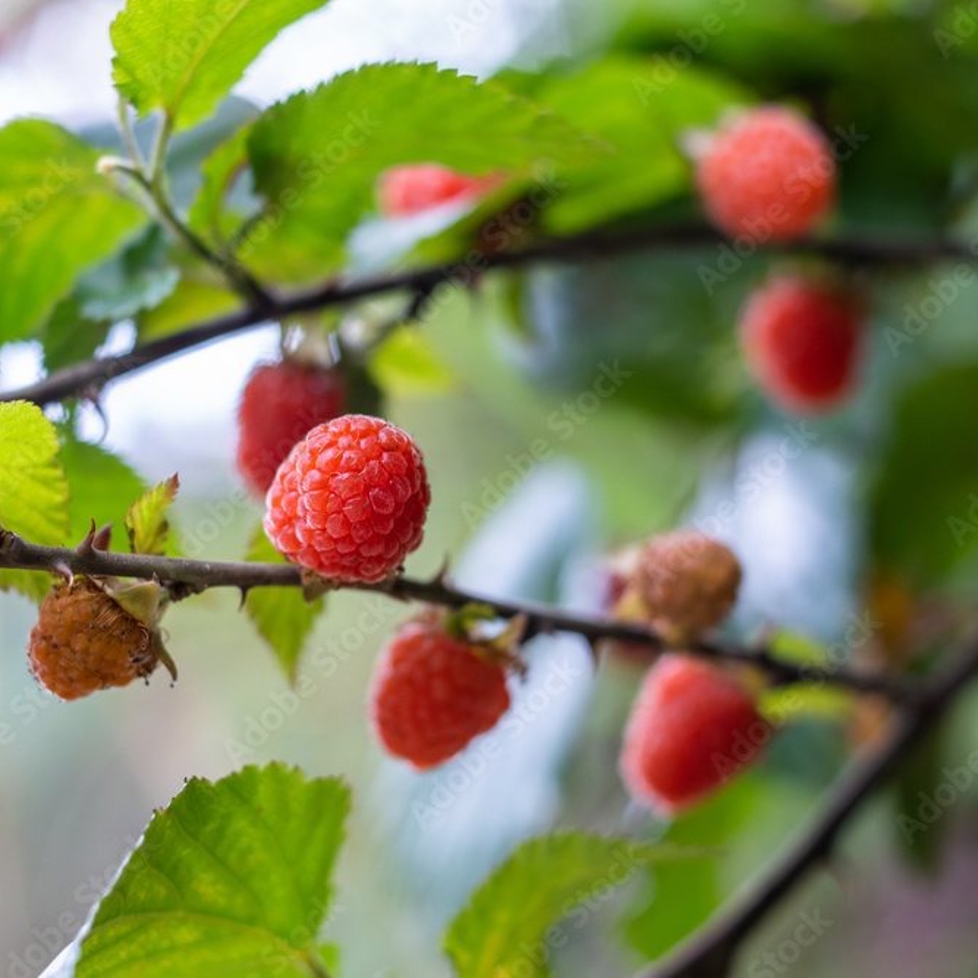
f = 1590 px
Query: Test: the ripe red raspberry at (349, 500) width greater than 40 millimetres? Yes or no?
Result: no
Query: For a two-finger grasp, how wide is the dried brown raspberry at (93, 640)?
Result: My estimate is 1.2 centimetres.
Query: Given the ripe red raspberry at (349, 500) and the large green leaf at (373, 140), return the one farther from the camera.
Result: I think the large green leaf.
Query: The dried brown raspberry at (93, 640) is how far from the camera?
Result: 14.9 centimetres.
